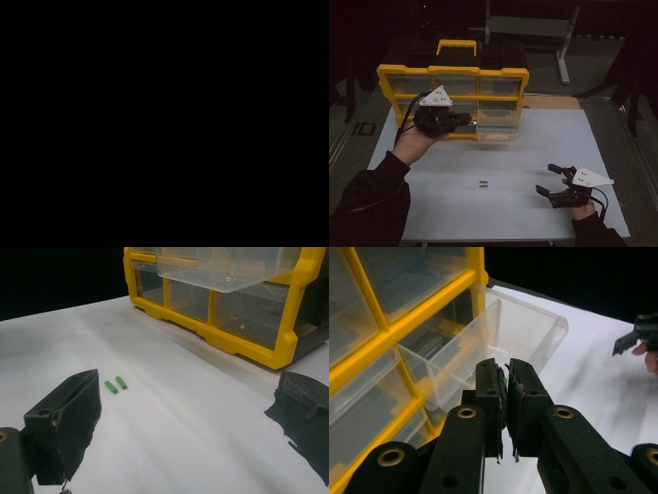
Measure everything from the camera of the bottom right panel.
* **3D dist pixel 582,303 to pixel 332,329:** 1356 mm
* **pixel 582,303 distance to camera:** 1298 mm
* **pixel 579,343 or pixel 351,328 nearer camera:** pixel 351,328
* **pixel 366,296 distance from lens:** 150 mm
